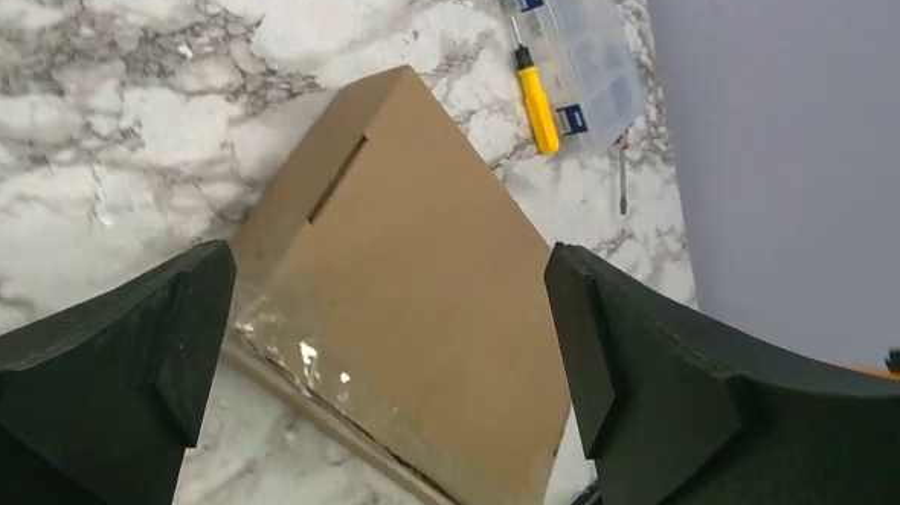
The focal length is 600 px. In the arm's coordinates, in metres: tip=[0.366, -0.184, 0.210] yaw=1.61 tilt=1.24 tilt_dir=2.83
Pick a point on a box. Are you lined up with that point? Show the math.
Box: at (392, 312)
Going straight down, the gripper lands at: (116, 287)
Offset right in the picture ≈ 0.119 m
Offset up in the picture ≈ -0.011 m
Picture right, in the arm's axes = (cos(yaw), sin(yaw)) = (cos(1.61), sin(1.61)) = (-0.039, 0.999)
Picture up, in the arm's axes = (-sin(yaw), cos(yaw)) = (-0.999, -0.039)
Move = offset right × picture right + offset up × picture up = 0.119 × (-0.039, 0.999) + (-0.011) × (-0.999, -0.039) = (0.006, 0.119) m
Target = tip + move = (0.366, -0.184) + (0.006, 0.119) = (0.372, -0.065) m
Distance to move = √(0.006² + 0.119²) = 0.119 m
Lined up (within 0.02 m)? 0.119 ≥ 0.02, so no
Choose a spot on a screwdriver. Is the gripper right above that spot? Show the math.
Screwdriver: at (536, 98)
Going straight down, the gripper lands at: (116, 287)
Offset right in the picture ≈ 0.333 m
Offset up in the picture ≈ 0.179 m
Picture right, in the arm's axes = (cos(yaw), sin(yaw)) = (cos(1.61), sin(1.61)) = (-0.039, 0.999)
Picture up, in the arm's axes = (-sin(yaw), cos(yaw)) = (-0.999, -0.039)
Move = offset right × picture right + offset up × picture up = 0.333 × (-0.039, 0.999) + 0.179 × (-0.999, -0.039) = (-0.192, 0.326) m
Target = tip + move = (0.366, -0.184) + (-0.192, 0.326) = (0.174, 0.142) m
Distance to move = √((-0.192)² + 0.326²) = 0.378 m
Lined up (within 0.02 m)? 0.378 ≥ 0.02, so no
